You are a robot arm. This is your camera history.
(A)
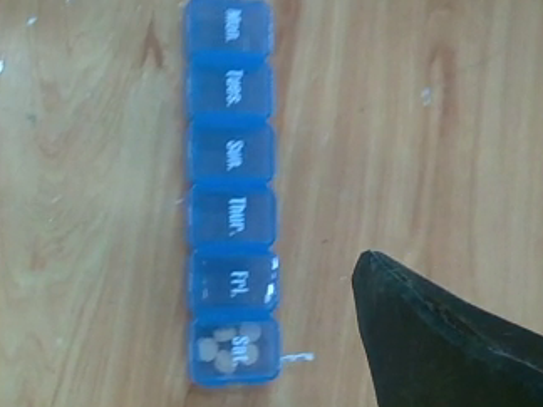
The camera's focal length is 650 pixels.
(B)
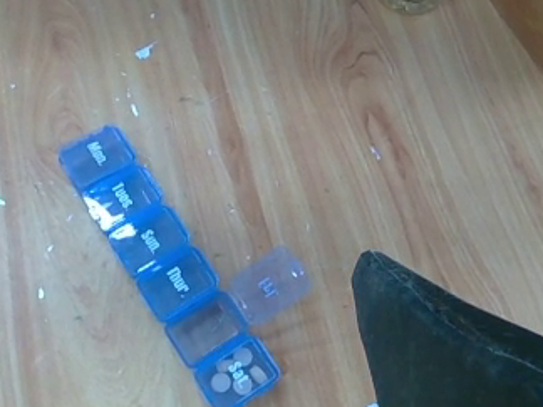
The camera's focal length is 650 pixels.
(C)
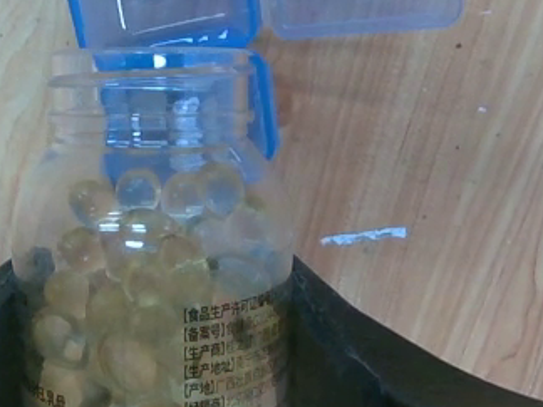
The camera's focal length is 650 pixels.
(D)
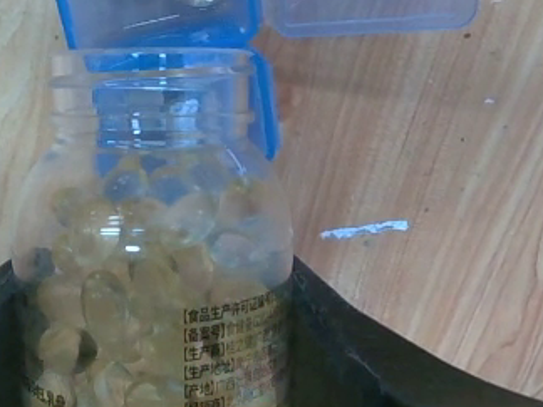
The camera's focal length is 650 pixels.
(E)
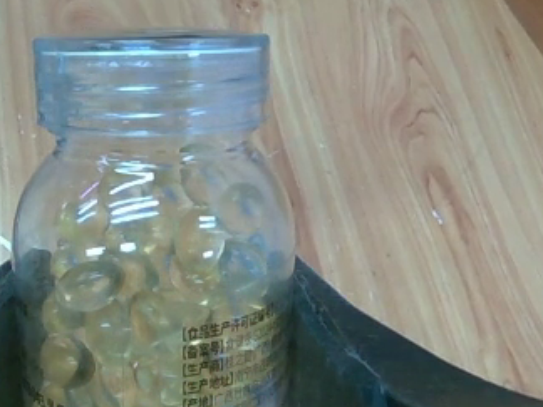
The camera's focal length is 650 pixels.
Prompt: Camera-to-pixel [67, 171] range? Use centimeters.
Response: roughly 10 cm

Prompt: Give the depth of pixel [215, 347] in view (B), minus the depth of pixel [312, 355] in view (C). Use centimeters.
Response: 24 cm

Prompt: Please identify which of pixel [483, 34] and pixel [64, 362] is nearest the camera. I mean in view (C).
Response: pixel [64, 362]

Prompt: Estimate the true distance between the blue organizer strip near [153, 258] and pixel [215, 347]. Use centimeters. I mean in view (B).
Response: roughly 6 cm

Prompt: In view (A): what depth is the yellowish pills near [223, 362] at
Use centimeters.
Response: roughly 28 cm

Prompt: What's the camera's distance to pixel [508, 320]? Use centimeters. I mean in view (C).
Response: roughly 22 cm

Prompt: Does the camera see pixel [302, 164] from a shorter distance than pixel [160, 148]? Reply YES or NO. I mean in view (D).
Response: NO

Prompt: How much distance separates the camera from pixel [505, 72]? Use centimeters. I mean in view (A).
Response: roughly 38 cm

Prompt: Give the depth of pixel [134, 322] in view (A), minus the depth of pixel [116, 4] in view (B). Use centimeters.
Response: -14 cm

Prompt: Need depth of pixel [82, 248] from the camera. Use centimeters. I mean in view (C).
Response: roughly 10 cm

